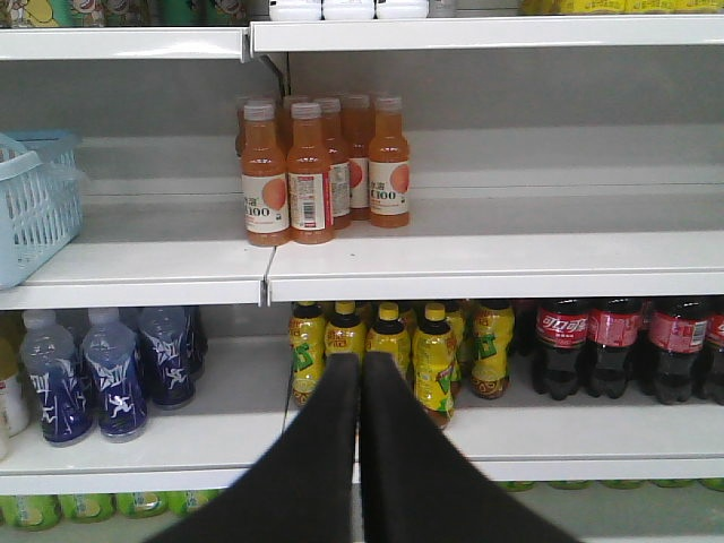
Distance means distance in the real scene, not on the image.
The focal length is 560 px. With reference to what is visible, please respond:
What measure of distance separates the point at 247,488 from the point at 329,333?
2.612 feet

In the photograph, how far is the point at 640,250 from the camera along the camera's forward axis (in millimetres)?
775

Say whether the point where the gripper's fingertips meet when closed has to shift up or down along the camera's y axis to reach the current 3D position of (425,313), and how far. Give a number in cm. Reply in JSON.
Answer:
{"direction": "down", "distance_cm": 5.7}

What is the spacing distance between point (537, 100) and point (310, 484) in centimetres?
100.6

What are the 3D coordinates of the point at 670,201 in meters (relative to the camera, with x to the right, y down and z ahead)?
(0.538, -0.092, 0.976)

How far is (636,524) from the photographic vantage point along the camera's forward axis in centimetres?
101.3

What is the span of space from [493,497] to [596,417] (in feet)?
3.089

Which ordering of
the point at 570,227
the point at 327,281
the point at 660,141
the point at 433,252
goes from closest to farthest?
the point at 327,281 → the point at 433,252 → the point at 570,227 → the point at 660,141

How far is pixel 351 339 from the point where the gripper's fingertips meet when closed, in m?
0.735

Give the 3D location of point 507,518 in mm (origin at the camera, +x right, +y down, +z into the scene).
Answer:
(16, 29, 63)

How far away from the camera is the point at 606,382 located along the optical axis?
0.934 meters

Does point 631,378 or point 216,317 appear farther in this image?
point 216,317

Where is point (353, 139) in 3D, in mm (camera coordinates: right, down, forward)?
(-9, -180, 877)

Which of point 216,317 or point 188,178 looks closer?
point 188,178

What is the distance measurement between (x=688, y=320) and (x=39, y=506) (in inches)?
44.79

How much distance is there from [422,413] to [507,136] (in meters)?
0.970

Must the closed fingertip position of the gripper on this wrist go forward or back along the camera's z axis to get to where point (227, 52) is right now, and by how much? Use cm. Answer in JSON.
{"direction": "forward", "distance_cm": 48.1}

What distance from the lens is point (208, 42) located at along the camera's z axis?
23.60 inches

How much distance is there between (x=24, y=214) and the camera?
0.688 meters

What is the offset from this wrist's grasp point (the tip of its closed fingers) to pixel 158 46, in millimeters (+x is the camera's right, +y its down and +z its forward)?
(-213, -251, 478)

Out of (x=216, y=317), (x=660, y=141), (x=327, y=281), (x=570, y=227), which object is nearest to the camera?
(x=327, y=281)

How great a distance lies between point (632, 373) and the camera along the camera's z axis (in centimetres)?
97.3

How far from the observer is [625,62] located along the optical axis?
954 millimetres

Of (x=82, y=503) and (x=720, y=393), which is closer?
(x=720, y=393)

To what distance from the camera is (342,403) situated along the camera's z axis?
0.093 m

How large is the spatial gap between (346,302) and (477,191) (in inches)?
13.84

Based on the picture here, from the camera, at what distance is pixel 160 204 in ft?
3.308
